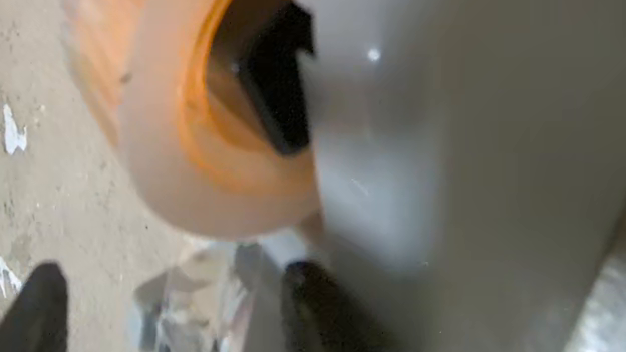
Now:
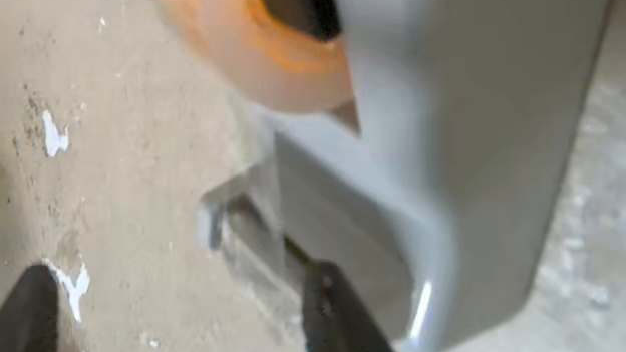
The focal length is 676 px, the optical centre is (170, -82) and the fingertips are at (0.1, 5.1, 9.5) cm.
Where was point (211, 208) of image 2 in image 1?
[147, 305]
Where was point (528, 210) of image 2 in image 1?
out of view
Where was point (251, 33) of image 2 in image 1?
[184, 155]
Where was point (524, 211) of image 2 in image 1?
out of view
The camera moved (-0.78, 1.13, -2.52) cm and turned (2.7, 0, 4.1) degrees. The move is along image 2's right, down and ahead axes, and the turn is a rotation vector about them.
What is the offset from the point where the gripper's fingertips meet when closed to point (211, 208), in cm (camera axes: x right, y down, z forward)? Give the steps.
In image 1: (147, 305)
Lens distortion: small
Corrected for the turn = (147, 305) rotated by (-2.7, 0, -4.1) degrees = (176, 349)
Parallax in y = 349 - 208 = 141 px
Pixels from centre = 349 - (-82) = 431 px
Depth = (focal length * move down - pixels from centre * move ahead) / parallax = (676 * 1.13 - 431 * (-2.52)) / 141 = (763.88 - (-1086.12)) / 141 = 1850 / 141 = 13.1 cm
Right of the camera ~ 0.8 cm
Down from the camera ~ 5.2 cm
From the fingertips = (right, down, depth) - fingertips = (0.8, 5.2, 13.1) - (0.1, 5.1, 9.5) = (0.7, 0.1, 3.6) cm
Would closing now pinch that exact spot? no
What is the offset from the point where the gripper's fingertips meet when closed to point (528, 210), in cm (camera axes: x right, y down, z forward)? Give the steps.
In image 1: out of view, so can't triangulate
Depth ~ 11.5 cm
Right of the camera ~ 6.1 cm
Down from the camera ~ 4.6 cm
From the fingertips = (right, down, depth) - fingertips = (6.1, 4.6, 11.5) - (0.1, 5.1, 9.5) = (6.0, -0.5, 2.0) cm
Would closing now pinch that exact spot? no
